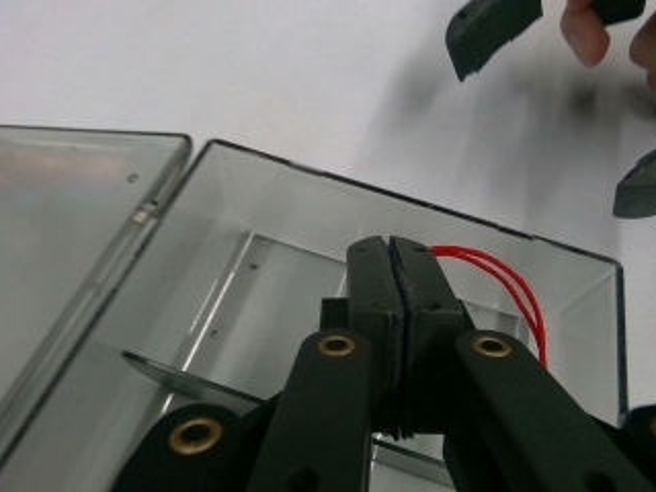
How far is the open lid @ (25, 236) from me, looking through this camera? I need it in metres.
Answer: 0.166
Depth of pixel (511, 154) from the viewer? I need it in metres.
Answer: 0.198
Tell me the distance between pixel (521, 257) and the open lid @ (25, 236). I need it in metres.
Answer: 0.171
